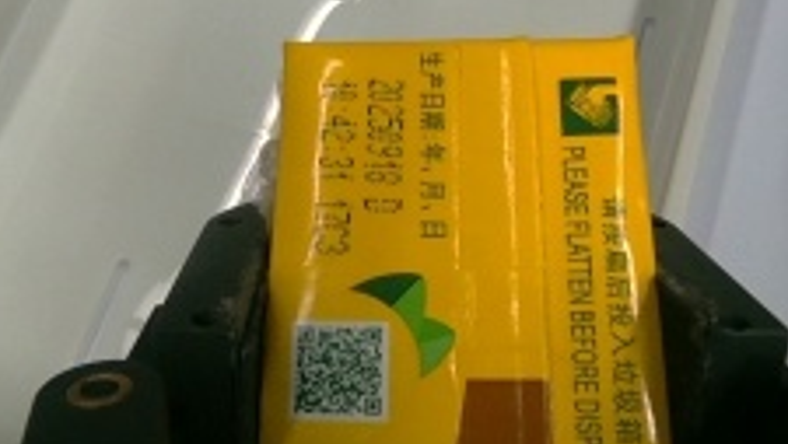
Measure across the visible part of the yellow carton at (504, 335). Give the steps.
True span ≈ 4.1 cm
Edge pixels: (267, 335), (656, 335)
Span in pixels = 656 − 267 = 389 px
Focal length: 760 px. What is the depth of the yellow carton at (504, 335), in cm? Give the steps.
Distance from the camera = focal length × true span / span in pixels = 760 × 4.1 / 389 = 8.0 cm
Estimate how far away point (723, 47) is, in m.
0.207
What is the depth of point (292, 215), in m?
0.086
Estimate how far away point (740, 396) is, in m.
0.074
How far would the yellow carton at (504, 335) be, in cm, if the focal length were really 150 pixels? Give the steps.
Distance from the camera = focal length × true span / span in pixels = 150 × 4.1 / 389 = 1.6 cm
